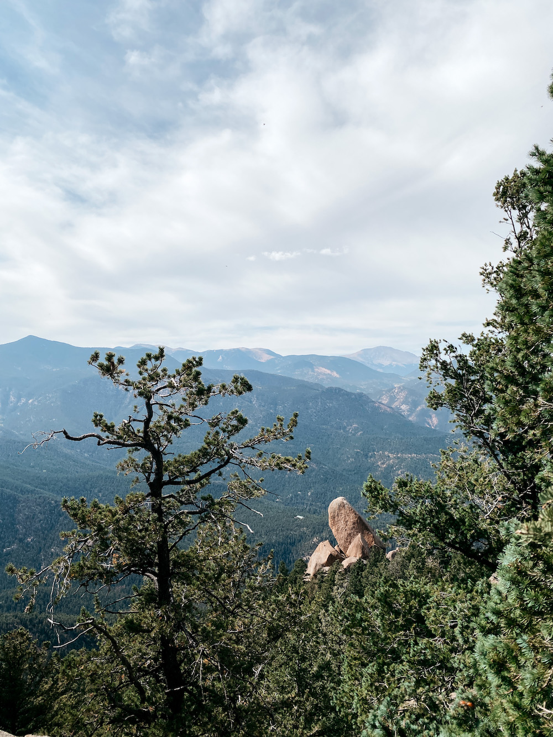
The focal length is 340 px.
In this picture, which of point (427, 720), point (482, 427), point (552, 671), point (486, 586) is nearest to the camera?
point (552, 671)

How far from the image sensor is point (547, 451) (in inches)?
263

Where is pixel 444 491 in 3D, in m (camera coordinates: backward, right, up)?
(-11.69, 5.86, -4.27)

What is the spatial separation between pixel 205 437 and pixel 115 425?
8.49 feet

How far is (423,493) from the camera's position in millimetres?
11391

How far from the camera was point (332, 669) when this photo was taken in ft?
65.7

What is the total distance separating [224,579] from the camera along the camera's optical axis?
11258 millimetres

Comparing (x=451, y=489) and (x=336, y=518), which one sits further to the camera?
(x=336, y=518)

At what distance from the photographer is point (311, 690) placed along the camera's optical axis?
58.7 feet

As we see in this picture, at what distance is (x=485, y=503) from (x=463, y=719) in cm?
669

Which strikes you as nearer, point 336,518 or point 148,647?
point 148,647

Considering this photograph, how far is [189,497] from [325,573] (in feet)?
189

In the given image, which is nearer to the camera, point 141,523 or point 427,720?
point 427,720

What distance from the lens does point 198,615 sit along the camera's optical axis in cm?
1028

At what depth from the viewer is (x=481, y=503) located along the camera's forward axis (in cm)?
1066

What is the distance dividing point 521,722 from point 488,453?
32.0ft

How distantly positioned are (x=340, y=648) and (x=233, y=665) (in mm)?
18553

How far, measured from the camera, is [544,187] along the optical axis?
267 inches

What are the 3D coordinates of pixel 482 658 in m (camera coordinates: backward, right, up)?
(-4.34, 2.66, -3.75)

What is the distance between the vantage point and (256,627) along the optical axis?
12273 mm

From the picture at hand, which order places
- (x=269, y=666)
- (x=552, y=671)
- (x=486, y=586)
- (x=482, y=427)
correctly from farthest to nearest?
(x=269, y=666), (x=482, y=427), (x=486, y=586), (x=552, y=671)

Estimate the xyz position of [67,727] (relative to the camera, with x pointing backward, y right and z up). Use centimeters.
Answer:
(-932, -579, -996)

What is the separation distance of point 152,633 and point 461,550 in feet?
29.7
